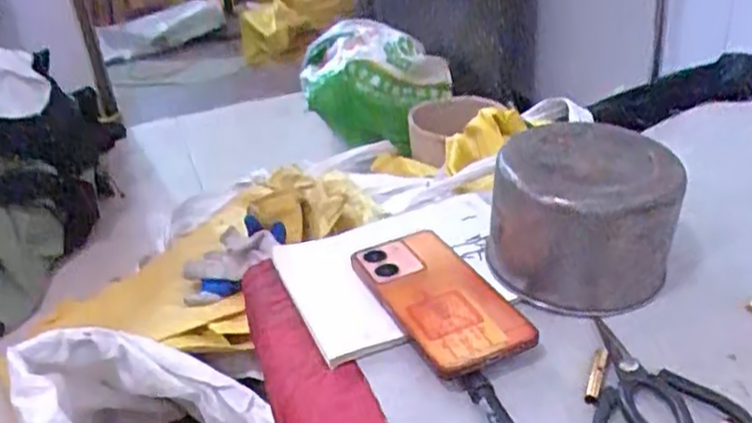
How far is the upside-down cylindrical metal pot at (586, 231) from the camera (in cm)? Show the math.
Edge pixels: (490, 205), (682, 205)
Actual size across the view ≈ 14.4 cm
Apparent size = 682 - 490 = 192 px
Focal length ≈ 710 px
Depth = focal length * actual size / apparent size = 710 * 14.4 / 192 = 53.2 cm
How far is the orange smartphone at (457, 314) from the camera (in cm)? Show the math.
Edge pixels: (351, 257), (537, 342)
Actual size across the view ≈ 15.3 cm
Apparent size = sqrt((537 - 351)^2 + (342 - 257)^2) = 205 px
Depth = focal length * actual size / apparent size = 710 * 15.3 / 205 = 53.0 cm
